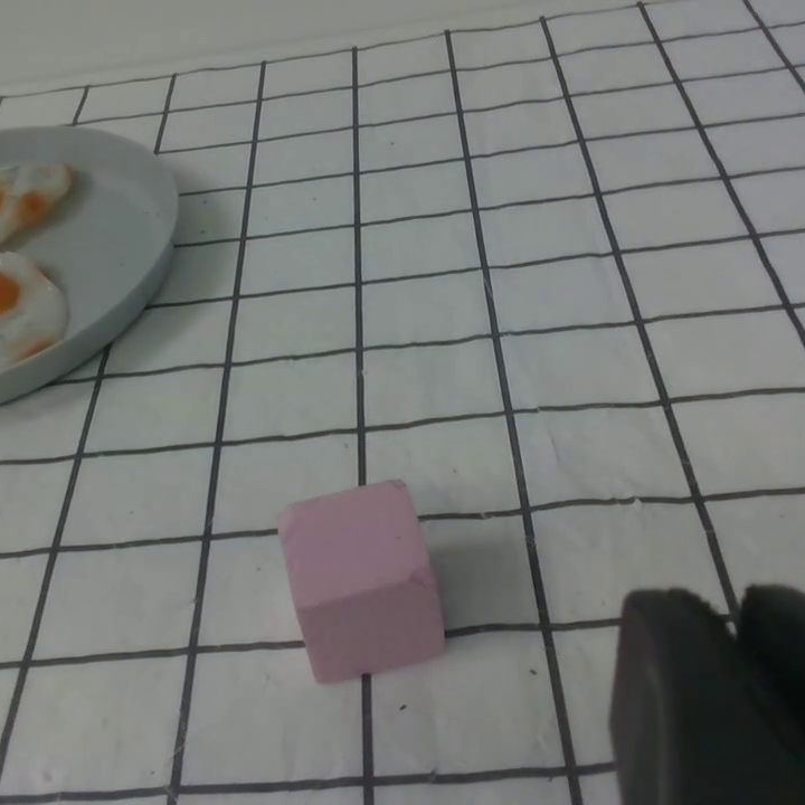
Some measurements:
The pink block sits 24.3 cm from the camera.
The physical width of the pink block comes out to 3.4 cm.
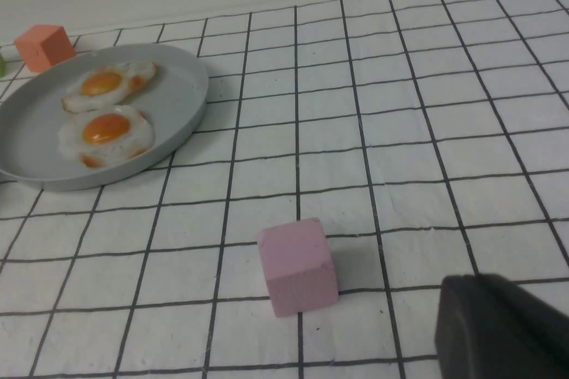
The pink cube sits 24.3 cm from the camera.
The physical width of the pink cube comes out to 3.4 cm.
